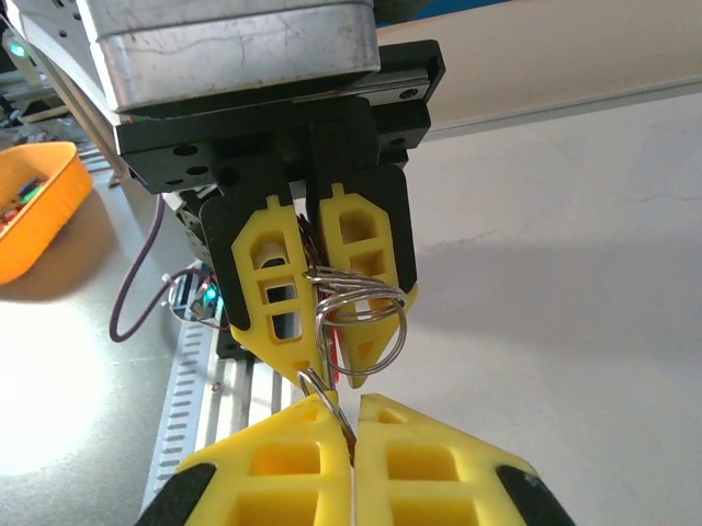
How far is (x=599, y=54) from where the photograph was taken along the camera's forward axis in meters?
0.647

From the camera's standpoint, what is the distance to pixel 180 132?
0.113 meters

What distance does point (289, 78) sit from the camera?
0.064 m

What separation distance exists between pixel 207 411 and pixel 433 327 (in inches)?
9.04

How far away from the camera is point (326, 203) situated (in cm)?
12.3

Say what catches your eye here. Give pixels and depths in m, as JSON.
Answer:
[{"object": "orange bowl", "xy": [33, 202], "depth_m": 0.563}]

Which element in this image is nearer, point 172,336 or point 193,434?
point 193,434

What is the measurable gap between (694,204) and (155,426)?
602 mm

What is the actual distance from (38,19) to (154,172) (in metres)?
0.304

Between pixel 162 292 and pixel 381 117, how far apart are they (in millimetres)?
432

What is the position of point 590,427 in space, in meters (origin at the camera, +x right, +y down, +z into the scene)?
(0.191, 0.131, 0.338)

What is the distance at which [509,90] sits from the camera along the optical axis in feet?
2.239

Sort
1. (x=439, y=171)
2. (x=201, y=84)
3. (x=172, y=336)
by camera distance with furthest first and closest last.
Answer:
(x=439, y=171), (x=172, y=336), (x=201, y=84)

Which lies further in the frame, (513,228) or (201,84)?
(513,228)

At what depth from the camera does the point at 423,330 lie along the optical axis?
1.382 ft

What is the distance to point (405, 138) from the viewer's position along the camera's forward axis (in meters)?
0.157

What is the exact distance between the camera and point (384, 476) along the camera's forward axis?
0.062 meters

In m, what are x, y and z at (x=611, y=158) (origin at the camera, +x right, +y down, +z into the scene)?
(0.327, -0.130, 0.532)
